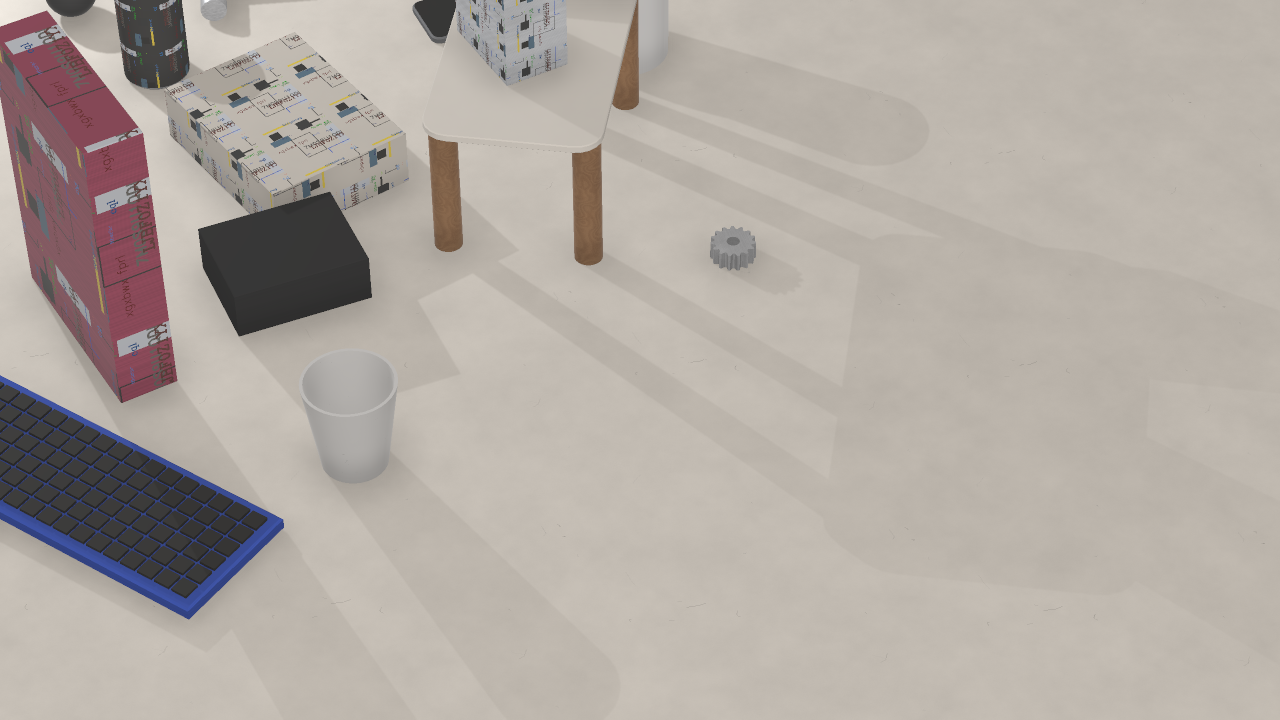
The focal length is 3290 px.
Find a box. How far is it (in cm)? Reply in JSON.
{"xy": [285, 263], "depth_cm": 304.5}
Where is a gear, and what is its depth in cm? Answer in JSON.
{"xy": [733, 248], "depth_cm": 310.6}
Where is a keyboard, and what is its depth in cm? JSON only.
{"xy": [121, 505], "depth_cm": 286.6}
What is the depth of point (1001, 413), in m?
2.970
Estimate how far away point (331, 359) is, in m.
2.894
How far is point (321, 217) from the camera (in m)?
3.092
